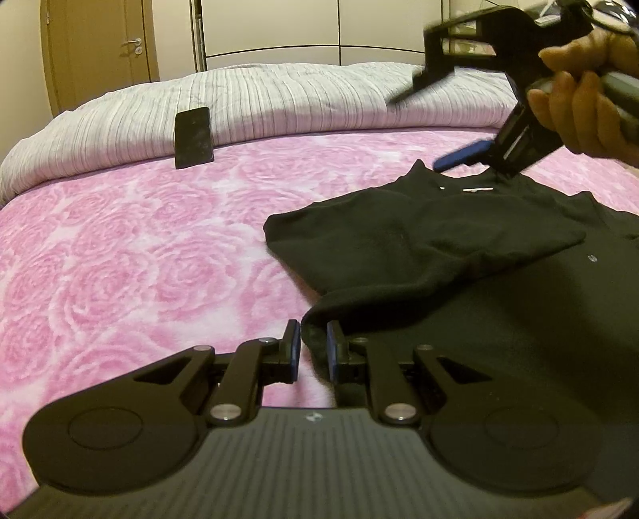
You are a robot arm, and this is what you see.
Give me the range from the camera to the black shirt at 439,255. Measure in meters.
The camera is 0.224 meters from the black shirt at 439,255.
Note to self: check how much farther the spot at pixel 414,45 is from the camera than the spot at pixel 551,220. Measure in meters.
by 1.251 meters
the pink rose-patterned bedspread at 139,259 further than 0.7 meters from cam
no
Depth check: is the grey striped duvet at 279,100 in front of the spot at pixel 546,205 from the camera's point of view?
no
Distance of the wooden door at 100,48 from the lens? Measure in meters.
The wooden door at 100,48 sits about 1.189 meters away.
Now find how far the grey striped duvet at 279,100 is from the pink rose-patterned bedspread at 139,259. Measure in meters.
It comes to 0.454 meters.
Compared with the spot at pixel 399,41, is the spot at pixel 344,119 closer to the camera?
yes
